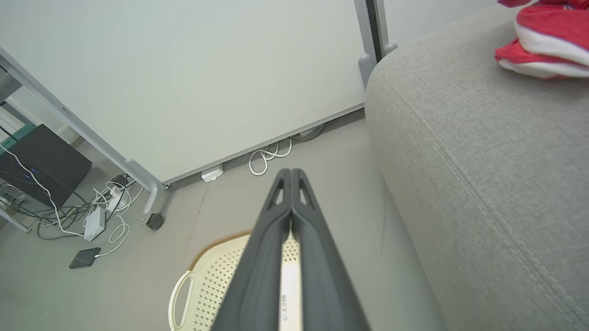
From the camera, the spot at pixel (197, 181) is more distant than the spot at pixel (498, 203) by 0.85 m.
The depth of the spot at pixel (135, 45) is 0.62 m.
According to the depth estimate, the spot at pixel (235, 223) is 0.76 m from the camera.
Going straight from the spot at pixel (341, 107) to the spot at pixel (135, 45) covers 0.66 m.
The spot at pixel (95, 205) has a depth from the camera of 1.24 m.
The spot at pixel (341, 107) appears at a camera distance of 0.80 m.
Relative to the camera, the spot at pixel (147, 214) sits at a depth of 0.88 m.
